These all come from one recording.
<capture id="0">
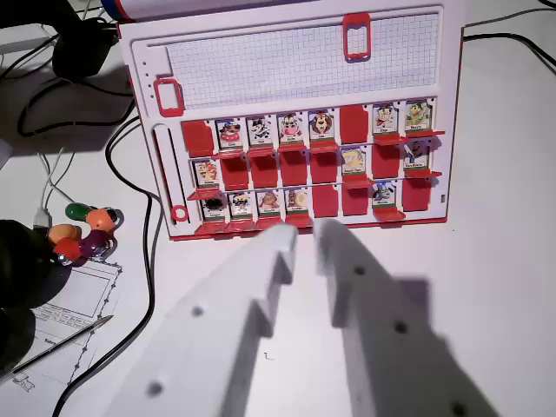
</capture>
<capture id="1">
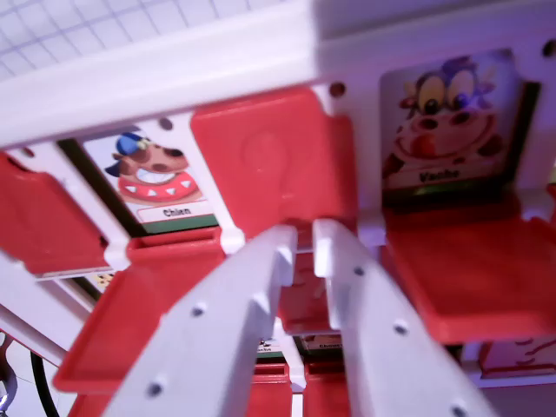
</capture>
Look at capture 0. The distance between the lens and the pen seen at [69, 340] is 313 millimetres.
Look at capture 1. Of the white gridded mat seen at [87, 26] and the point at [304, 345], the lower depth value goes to the white gridded mat seen at [87, 26].
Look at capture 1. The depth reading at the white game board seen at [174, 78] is 50 millimetres.
